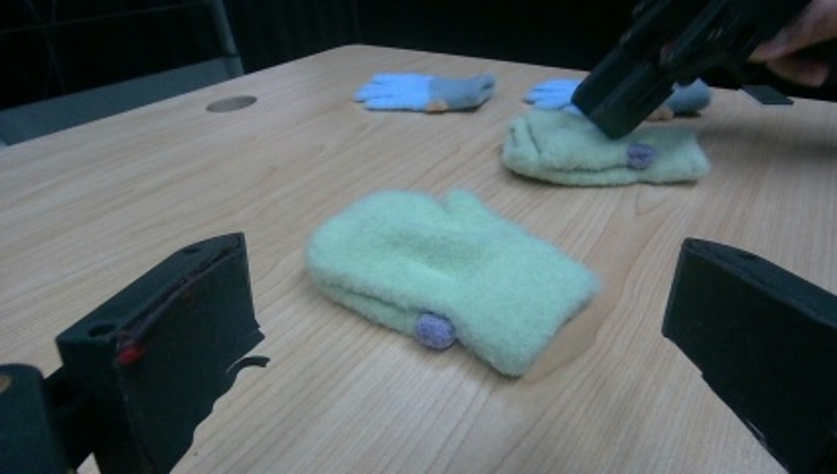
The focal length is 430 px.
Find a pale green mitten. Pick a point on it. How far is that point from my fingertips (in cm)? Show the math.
Where the fingertips would meet: pixel (454, 265), depth ≈ 11.4 cm
Pale green mitten: pixel (455, 267), depth ≈ 17.4 cm
Ahead = object depth - fingertip depth = 17.4 - 11.4 = 6.0 cm
Right of the fingertips ≈ 0.5 cm
Down from the fingertips ≈ 0.5 cm
Distance = sqrt(ahead^2 + right^2 + down^2) = sqrt(6.0^2 + 0.5^2 + 0.5^2) = 6.0 cm
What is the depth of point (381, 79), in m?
0.429
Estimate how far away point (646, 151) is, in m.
0.244
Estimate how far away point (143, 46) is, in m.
1.379
